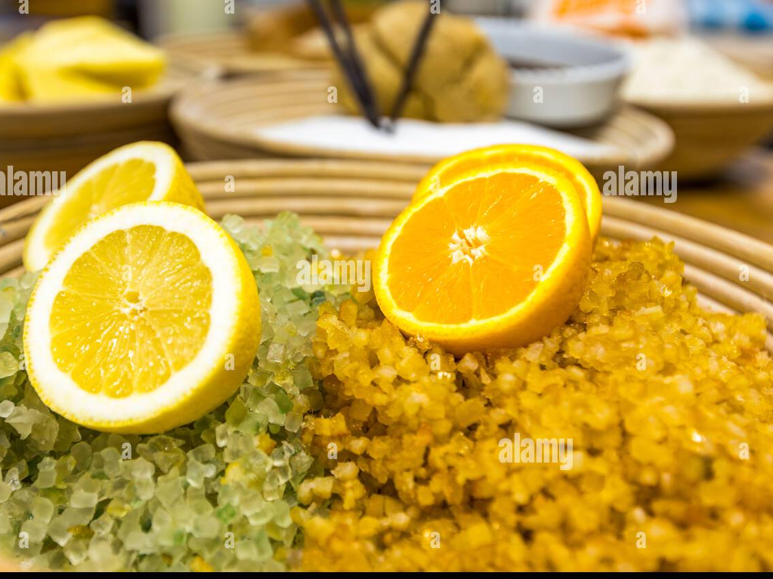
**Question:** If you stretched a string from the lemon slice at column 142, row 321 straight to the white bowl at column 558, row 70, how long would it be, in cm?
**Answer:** 42.3

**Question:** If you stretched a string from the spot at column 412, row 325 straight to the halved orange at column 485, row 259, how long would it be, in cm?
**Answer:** 3.0

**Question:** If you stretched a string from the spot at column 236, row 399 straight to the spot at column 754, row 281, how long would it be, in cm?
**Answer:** 17.8

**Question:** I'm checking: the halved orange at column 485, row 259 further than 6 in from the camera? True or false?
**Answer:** True

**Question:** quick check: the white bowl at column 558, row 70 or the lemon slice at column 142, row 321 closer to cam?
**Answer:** lemon slice

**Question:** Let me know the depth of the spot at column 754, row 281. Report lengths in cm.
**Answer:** 37.0

